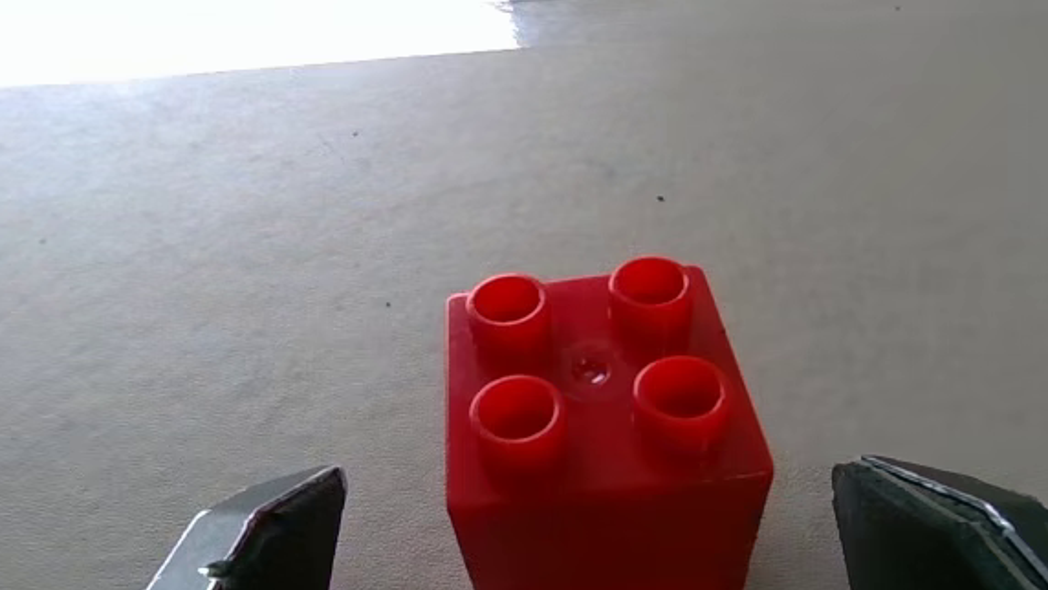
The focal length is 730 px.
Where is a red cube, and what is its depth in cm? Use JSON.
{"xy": [609, 469], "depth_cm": 7.6}
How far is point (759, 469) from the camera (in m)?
0.074
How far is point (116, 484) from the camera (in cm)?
12.2
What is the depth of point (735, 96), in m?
0.181
